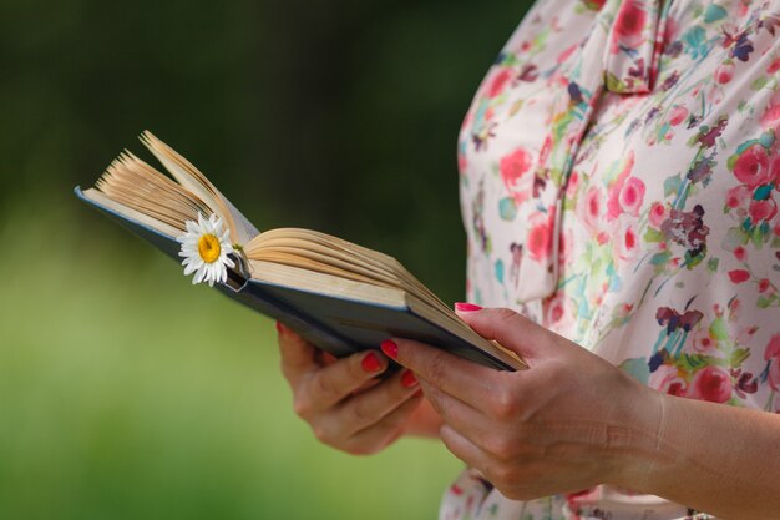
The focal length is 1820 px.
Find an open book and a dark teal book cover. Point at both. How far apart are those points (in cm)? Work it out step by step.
Open book: pixel (289, 266), depth ≈ 93.8 cm
Dark teal book cover: pixel (322, 307), depth ≈ 97.0 cm
Offset across the image ≈ 2.7 cm
Depth offset = 97.0 - 93.8 = 3.2 cm
Total distance = sqrt(offset across the image^2 + depth offset^2) = sqrt(2.7^2 + 3.2^2) = 4.2 cm
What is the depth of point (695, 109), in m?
1.054
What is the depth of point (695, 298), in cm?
104.3
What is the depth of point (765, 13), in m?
1.062
